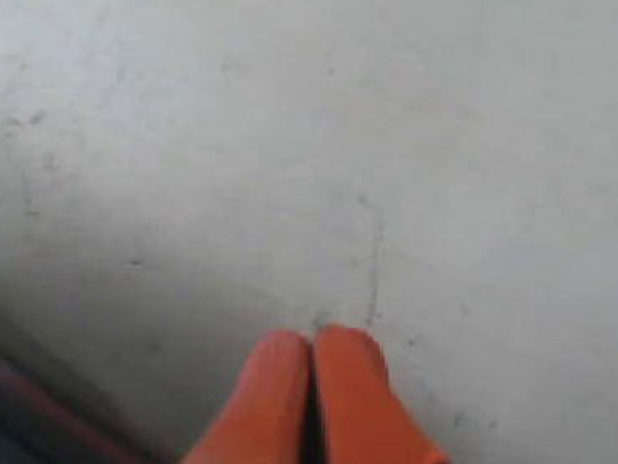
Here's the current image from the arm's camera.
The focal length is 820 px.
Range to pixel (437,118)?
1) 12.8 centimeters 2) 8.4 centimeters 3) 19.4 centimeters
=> 3) 19.4 centimeters
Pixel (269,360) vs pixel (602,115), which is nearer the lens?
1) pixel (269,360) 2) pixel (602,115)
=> 1) pixel (269,360)
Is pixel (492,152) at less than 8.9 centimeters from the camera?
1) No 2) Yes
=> 1) No
